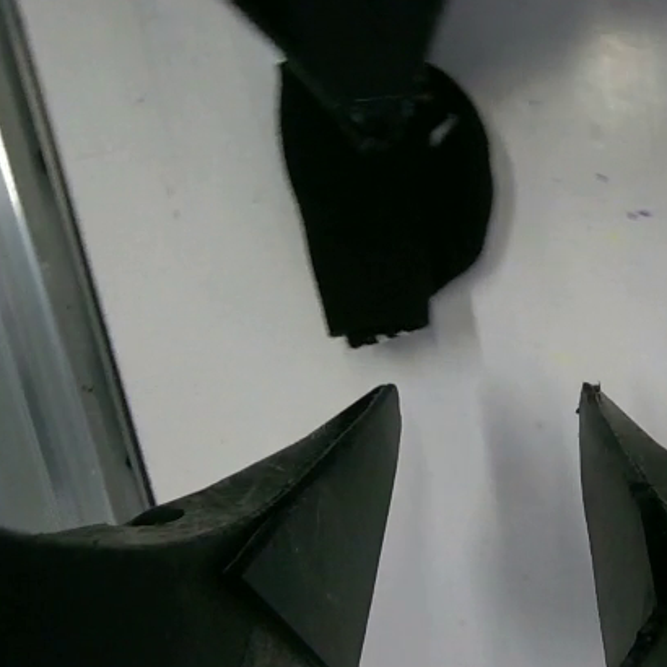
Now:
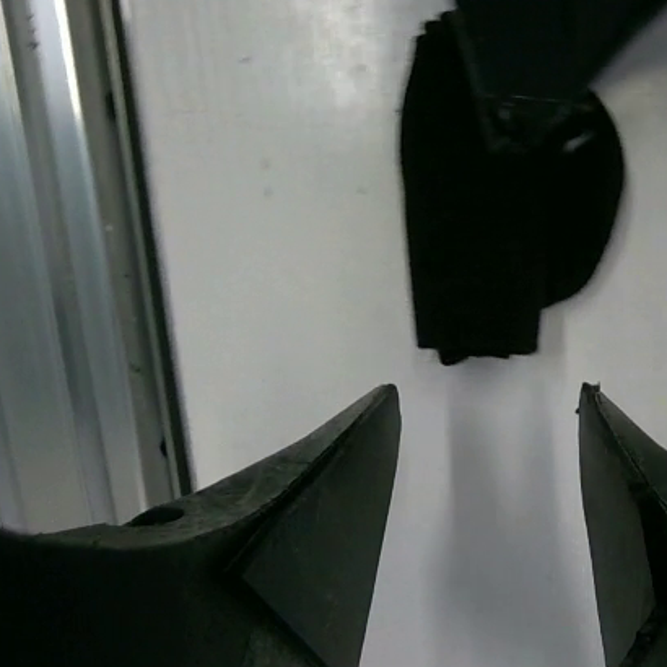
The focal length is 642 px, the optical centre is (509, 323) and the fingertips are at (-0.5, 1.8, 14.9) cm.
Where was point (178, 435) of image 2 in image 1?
[136, 448]
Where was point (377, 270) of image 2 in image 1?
[281, 271]
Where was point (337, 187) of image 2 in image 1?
[234, 201]
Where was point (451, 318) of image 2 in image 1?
[357, 306]
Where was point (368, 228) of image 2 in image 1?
[268, 234]
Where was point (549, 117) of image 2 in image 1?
[398, 112]
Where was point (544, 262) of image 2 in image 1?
[426, 243]
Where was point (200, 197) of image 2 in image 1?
[121, 229]
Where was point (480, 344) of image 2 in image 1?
[383, 325]
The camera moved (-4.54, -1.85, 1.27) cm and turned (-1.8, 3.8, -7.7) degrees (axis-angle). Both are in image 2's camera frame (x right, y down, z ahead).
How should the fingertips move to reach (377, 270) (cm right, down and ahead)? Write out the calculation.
In image 1: (281, 271)
Lens distortion: small
With the camera's turn undone = (281, 271) rotated by (1.8, -3.8, 7.7) degrees = (242, 215)
Parallax in x = 242 - 377 = -135 px
Pixels from centre = 242 - 509 = -267 px
Depth = (focal length * move right - pixels from centre * move ahead) / parallax = (642 * (-4.54) - (-267) * 1.27) / (-135) = (-2914.68 - (-339.09)) / (-135) = -2575.59 / (-135) = 19.1 cm
Right of the camera = (x - centre x) * depth / focal length = (377 - 509) * 19.1 / 642 = -3.9 cm
Down from the camera = (y - centre y) * depth / focal length = (270 - 323) * 19.1 / 642 = -1.6 cm
Offset = (right, down, depth) - fingertips = (-3.9, -1.6, 19.1) - (-0.5, 1.8, 14.9) = (-3.4, -3.4, 4.2) cm
Between the fingers? no
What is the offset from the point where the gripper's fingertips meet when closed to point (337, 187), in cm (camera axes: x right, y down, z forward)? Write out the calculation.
In image 1: (234, 201)
Lens distortion: small
With the camera's turn undone = (234, 201) rotated by (1.8, -3.8, 7.7) degrees = (201, 136)
Parallax in x = 201 - 337 = -136 px
Pixels from centre = 201 - 509 = -308 px
Depth = (focal length * move right - pixels from centre * move ahead) / parallax = (642 * (-4.54) - (-308) * 1.27) / (-136) = (-2914.68 - (-391.16)) / (-136) = -2523.52 / (-136) = 18.6 cm
Right of the camera = (x - centre x) * depth / focal length = (337 - 509) * 18.6 / 642 = -5.0 cm
Down from the camera = (y - centre y) * depth / focal length = (187 - 323) * 18.6 / 642 = -3.9 cm
Offset = (right, down, depth) - fingertips = (-5.0, -3.9, 18.6) - (-0.5, 1.8, 14.9) = (-4.5, -5.7, 3.7) cm
Between the fingers? no
